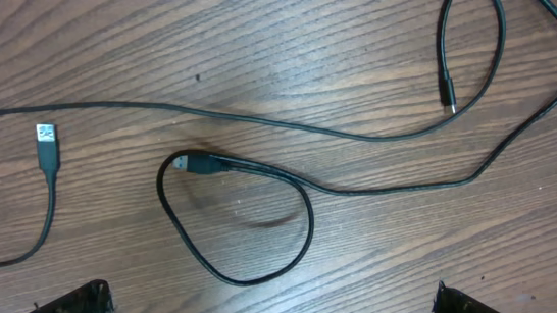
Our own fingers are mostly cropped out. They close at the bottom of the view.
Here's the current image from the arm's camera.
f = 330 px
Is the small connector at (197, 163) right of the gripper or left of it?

Pretty sure it's left.

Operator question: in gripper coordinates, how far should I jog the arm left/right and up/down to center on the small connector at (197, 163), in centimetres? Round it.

Move 7 cm left and 4 cm down.

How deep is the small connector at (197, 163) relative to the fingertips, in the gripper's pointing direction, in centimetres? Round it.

Close to 19 cm.

